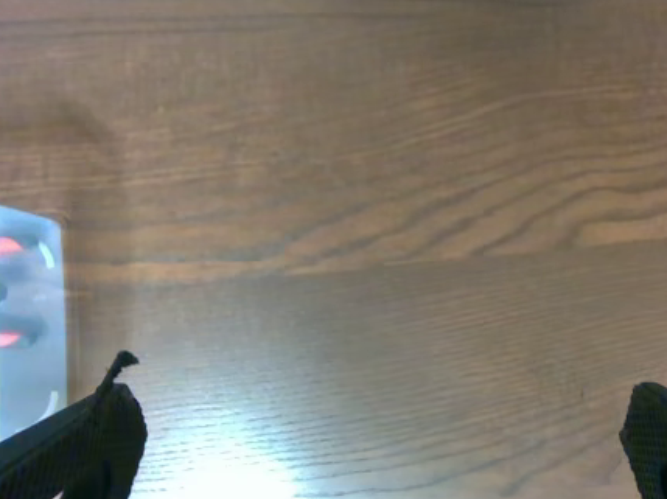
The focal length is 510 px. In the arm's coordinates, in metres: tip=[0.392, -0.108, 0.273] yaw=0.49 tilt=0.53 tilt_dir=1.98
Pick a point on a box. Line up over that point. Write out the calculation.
Box: at (13, 381)
Going straight down, the gripper lands at: (364, 324)
Offset right in the image ≈ -0.212 m
Offset up in the image ≈ -0.031 m
Image right, in the arm's axes = (cos(yaw), sin(yaw)) = (cos(0.49), sin(0.49)) = (0.882, 0.471)
Image up, in the arm's axes = (-sin(yaw), cos(yaw)) = (-0.471, 0.882)
Move = offset right × image right + offset up × image up = -0.212 × (0.882, 0.471) + (-0.031) × (-0.471, 0.882) = (-0.172, -0.127) m
New position = tip + move = (0.392, -0.108) + (-0.172, -0.127) = (0.220, -0.235) m
Length of the move = √((-0.172)² + (-0.127)²) = 0.214 m
Lined up already (within 0.02 m)? 0.214 ≥ 0.02, so no
